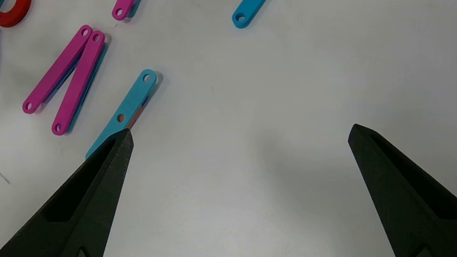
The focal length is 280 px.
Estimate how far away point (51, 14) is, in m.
0.369
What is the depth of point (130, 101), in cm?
29.5
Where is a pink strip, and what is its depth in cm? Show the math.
Location: (42, 90)
Opposite edges: (25, 112), (90, 27)
Size in the image = sqrt((90 - 25)^2 + (112 - 27)^2) = 107 px
True size ≈ 12.9 cm
Depth = focal length * true size / size in the image = 280 * 12.9 / 107 = 33.8 cm
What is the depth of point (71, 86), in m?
0.322
